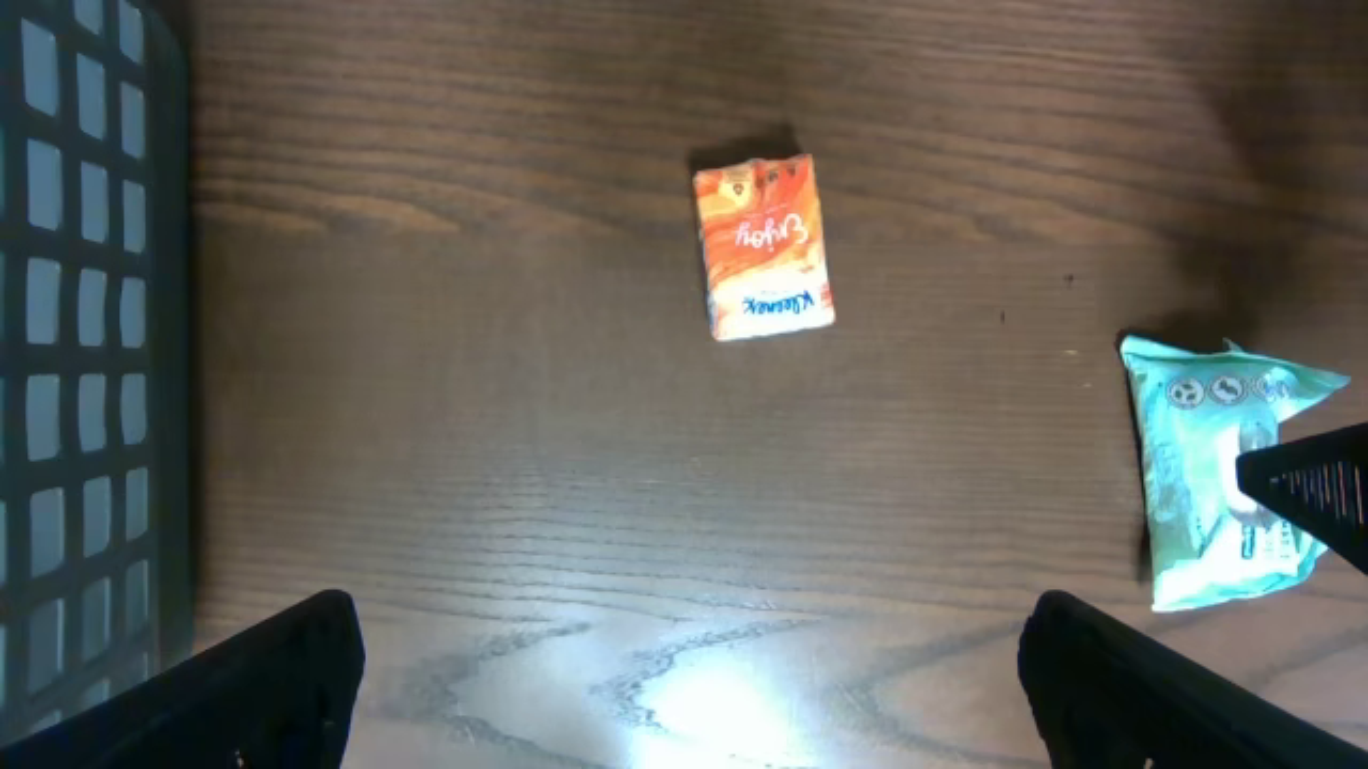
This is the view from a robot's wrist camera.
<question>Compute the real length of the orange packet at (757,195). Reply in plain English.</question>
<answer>Around 7.5 centimetres, longest side.</answer>
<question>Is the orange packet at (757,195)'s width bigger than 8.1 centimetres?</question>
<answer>No.</answer>
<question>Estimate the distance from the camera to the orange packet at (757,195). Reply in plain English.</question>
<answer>About 29.5 centimetres from the camera.</answer>
